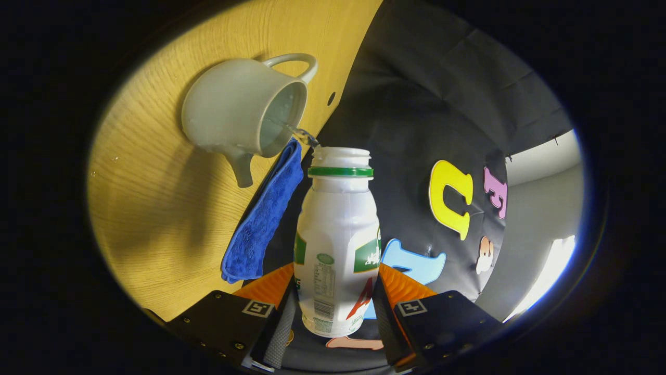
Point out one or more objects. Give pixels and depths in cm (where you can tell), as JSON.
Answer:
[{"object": "white teapot", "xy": [239, 109], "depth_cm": 6.0}, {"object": "white bottle", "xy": [338, 229], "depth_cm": 8.0}, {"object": "wooden table", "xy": [156, 208]}, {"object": "folded blue cloth", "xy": [260, 229], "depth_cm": 26.8}]

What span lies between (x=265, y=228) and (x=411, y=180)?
0.491 metres

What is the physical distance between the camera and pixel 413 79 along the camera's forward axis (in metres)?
0.452

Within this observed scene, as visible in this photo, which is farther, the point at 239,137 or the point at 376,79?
the point at 376,79

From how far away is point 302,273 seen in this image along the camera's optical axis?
0.301ft

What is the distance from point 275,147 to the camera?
99 mm

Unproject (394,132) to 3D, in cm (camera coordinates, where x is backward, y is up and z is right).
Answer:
(-53.0, 23.9, 21.9)

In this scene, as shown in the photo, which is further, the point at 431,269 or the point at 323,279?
the point at 431,269

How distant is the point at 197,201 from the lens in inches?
4.99

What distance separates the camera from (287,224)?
46.4 centimetres

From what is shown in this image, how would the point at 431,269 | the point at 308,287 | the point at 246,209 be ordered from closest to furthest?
the point at 308,287
the point at 246,209
the point at 431,269

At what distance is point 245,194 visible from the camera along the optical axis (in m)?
0.229

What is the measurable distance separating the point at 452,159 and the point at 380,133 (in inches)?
13.88

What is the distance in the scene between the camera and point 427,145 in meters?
0.545

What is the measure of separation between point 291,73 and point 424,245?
632 mm

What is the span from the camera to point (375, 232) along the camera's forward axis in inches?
3.49

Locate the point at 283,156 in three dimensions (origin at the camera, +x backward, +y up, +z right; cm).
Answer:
(-29.1, 7.4, -9.3)

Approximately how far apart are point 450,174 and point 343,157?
67.6 cm
